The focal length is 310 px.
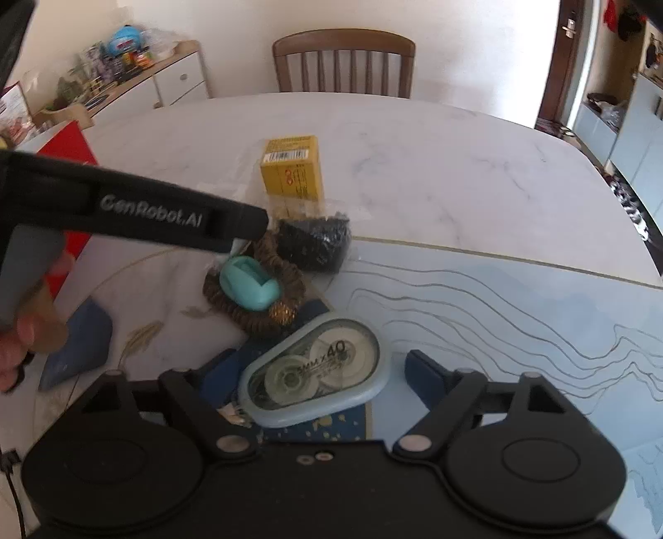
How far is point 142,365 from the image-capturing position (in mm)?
166

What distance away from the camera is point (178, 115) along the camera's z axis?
16.01 inches

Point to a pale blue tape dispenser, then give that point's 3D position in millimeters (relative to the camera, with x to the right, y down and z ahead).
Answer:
(317, 379), at (-4, 48, 147)

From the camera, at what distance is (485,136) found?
1.020 feet

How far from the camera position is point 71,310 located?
0.194 metres

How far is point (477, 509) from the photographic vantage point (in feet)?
0.120

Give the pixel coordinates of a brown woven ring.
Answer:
[243, 319]

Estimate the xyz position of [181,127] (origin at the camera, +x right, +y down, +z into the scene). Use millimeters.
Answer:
(-208, -225, 371)

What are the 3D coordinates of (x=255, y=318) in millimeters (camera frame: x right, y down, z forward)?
(-40, 20, 172)

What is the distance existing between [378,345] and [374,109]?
0.323 meters

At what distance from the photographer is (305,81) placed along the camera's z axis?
34.70 inches

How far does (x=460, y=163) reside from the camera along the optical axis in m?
0.271

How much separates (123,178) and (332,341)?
0.121 metres

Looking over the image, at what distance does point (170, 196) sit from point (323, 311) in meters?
0.115

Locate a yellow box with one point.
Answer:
(292, 166)

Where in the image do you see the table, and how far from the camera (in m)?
(456,174), 0.261 m

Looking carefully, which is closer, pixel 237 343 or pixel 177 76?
pixel 237 343

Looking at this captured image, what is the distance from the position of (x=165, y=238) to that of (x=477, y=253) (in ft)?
0.647

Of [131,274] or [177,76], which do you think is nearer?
[131,274]

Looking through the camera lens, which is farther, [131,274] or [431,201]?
[431,201]

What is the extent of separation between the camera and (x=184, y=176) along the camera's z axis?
0.286m
